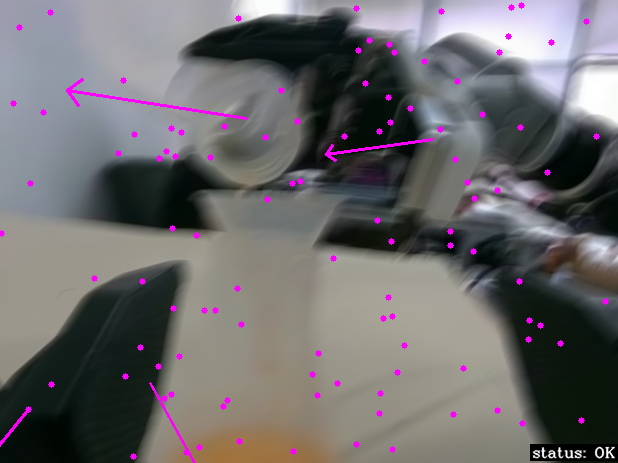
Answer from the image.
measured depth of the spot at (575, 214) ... 36.1 cm
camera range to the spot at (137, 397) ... 7.4 cm
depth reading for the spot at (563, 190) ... 33.7 cm
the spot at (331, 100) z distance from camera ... 23.3 cm
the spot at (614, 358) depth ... 6.4 cm
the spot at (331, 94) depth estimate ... 23.2 cm
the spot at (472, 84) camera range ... 27.0 cm
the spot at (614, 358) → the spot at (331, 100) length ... 19.2 cm
